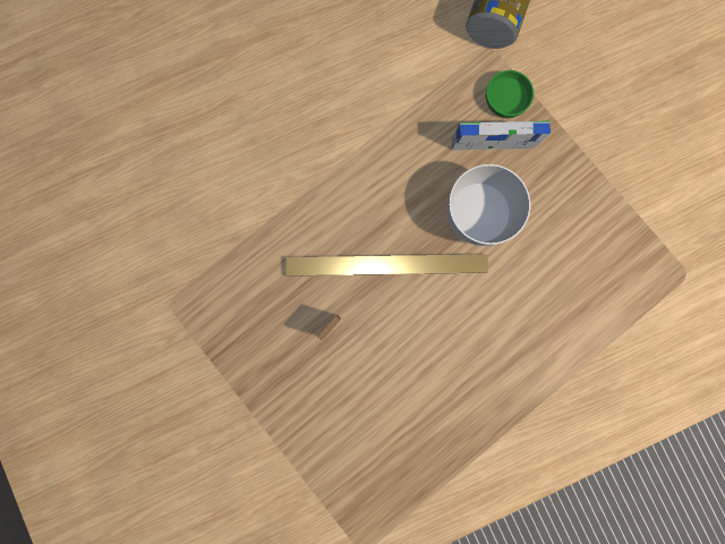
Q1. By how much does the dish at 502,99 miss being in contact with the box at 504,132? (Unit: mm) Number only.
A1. 25

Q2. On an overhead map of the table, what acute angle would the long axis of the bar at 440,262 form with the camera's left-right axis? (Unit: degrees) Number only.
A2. 1

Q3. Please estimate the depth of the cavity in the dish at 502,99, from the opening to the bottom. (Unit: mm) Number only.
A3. 14

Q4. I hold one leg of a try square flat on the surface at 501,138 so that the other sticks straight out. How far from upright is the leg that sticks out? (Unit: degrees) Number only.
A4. 88

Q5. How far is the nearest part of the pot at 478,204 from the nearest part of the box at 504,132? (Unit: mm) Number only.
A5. 41

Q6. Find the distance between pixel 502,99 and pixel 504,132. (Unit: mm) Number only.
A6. 90

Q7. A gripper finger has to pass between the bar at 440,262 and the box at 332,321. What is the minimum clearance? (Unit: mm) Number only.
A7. 56

